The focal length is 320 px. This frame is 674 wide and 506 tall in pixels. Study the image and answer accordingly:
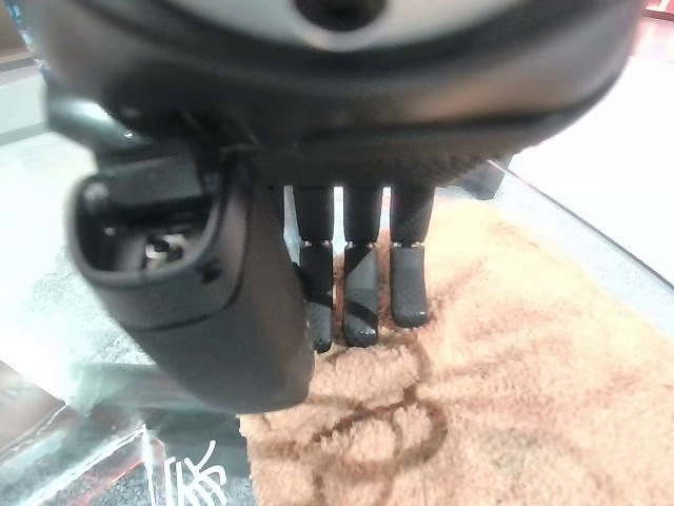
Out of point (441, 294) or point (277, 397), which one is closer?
point (277, 397)

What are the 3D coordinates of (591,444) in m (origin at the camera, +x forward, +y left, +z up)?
(0.111, -0.091, -0.064)

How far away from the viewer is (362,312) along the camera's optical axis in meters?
0.127

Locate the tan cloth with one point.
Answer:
(495,380)

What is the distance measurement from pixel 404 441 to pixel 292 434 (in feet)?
0.127

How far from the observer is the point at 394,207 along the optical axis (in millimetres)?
128

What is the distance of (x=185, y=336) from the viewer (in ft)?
0.175

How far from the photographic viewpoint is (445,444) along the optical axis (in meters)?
0.107

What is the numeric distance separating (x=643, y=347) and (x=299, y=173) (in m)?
0.171

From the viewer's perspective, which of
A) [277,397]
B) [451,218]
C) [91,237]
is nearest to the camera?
[91,237]

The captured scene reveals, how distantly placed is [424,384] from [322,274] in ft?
0.188

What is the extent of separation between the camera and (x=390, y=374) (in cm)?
12.3

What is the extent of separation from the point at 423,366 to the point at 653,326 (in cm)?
11.7

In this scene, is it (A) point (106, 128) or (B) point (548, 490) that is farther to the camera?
(B) point (548, 490)

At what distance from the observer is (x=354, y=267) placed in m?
0.134

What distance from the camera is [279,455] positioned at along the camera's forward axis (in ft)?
0.356

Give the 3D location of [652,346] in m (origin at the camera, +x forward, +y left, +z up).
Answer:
(0.139, -0.141, -0.037)

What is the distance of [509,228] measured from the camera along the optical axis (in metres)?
0.184
